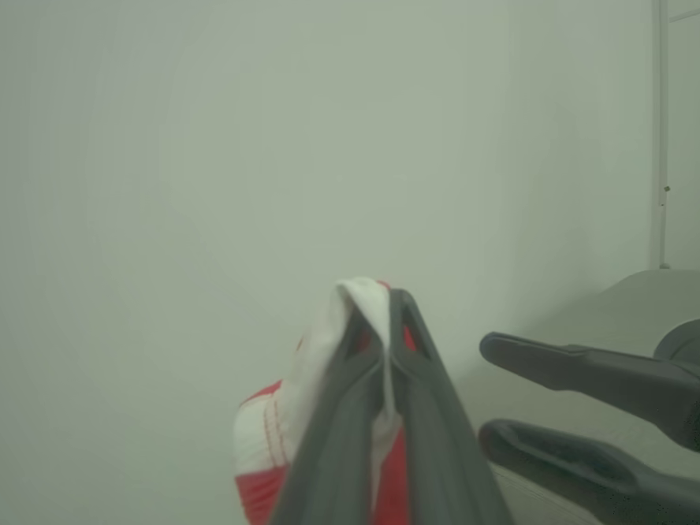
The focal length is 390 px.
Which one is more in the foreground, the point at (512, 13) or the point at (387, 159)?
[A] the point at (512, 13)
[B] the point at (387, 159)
[B]
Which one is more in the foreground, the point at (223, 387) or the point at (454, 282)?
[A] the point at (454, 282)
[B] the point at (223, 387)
[B]
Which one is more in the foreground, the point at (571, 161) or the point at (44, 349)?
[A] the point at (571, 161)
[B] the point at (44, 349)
[B]
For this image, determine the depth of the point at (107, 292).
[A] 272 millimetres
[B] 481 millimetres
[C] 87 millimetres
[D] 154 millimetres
[B]
